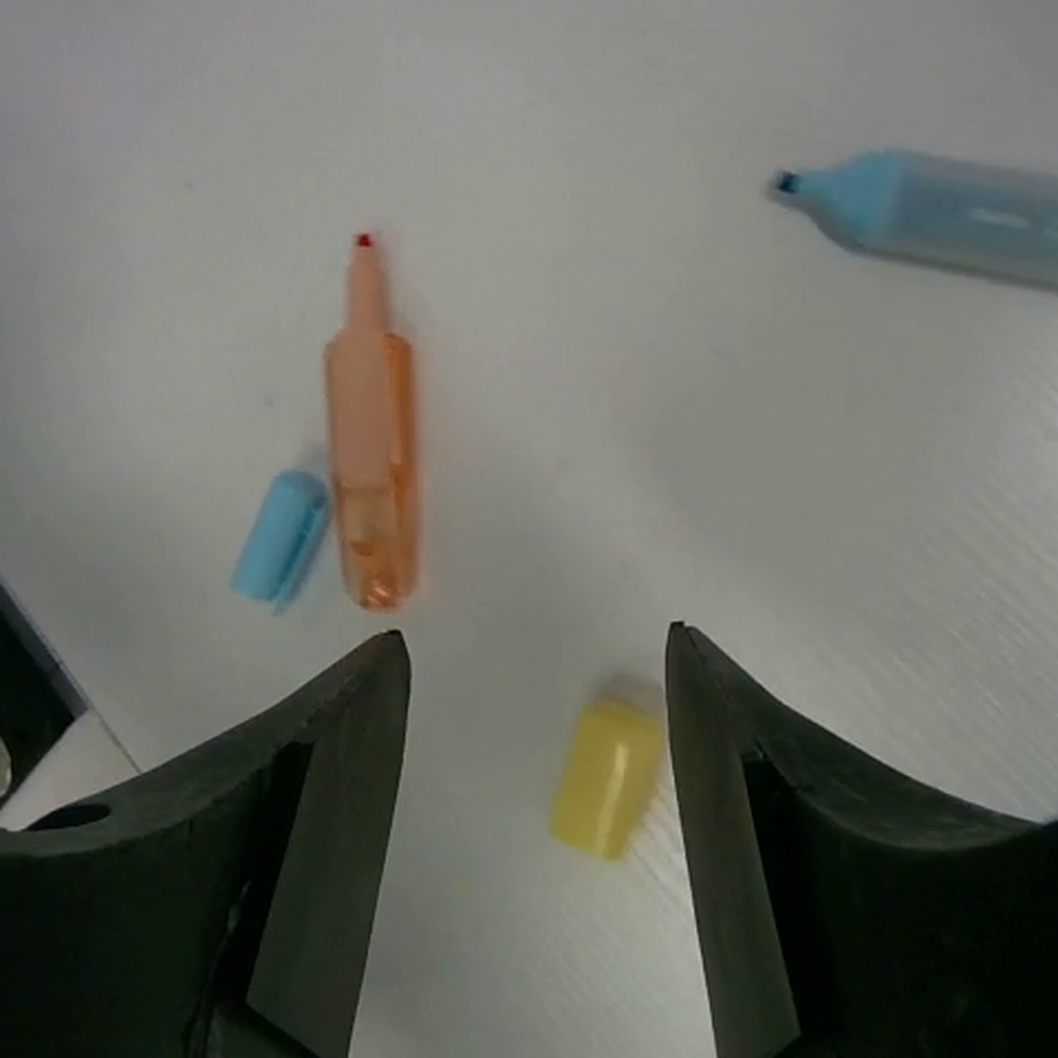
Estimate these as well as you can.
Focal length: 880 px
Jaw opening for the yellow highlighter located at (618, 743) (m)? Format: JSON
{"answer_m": 0.024}

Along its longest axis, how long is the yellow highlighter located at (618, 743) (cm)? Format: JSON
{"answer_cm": 4.2}

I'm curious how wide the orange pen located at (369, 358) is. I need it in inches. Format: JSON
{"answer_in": 1.0}

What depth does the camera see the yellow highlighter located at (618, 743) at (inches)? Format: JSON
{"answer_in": 9.3}

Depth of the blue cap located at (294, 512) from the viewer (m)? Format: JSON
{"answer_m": 0.270}

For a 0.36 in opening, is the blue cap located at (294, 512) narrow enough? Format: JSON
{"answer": false}

